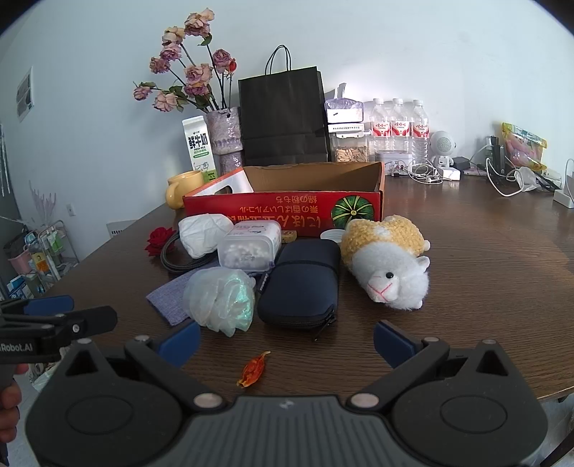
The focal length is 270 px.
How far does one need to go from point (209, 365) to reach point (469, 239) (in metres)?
0.383

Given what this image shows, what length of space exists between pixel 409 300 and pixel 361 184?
0.382 meters

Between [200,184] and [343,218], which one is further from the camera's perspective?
[200,184]

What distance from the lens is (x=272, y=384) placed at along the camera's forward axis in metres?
0.188

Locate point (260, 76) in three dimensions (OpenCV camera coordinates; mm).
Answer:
(-80, -547, 663)

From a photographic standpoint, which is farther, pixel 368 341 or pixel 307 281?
pixel 307 281

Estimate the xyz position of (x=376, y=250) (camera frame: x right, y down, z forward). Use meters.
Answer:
(0.085, -0.008, 0.244)

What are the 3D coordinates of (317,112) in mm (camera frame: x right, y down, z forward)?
(85, -412, 668)

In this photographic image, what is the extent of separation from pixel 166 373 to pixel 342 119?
28.69 inches

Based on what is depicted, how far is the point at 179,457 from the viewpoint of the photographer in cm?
3.6

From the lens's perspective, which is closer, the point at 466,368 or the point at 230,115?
the point at 466,368

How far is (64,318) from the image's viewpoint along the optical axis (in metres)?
0.119

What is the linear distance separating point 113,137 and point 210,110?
0.628 m

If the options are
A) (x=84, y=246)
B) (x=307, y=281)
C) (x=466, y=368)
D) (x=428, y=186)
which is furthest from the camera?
(x=84, y=246)

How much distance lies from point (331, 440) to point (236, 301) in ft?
0.586

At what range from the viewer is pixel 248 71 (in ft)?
2.405

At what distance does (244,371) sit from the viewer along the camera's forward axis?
192 millimetres

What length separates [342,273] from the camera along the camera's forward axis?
30.6cm

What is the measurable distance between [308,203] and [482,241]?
0.894 ft

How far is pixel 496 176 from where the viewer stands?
0.612 meters

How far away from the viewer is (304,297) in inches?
9.16

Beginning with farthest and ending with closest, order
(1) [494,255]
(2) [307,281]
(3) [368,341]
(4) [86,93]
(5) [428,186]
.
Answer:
(4) [86,93], (5) [428,186], (1) [494,255], (2) [307,281], (3) [368,341]

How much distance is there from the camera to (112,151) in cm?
102.5
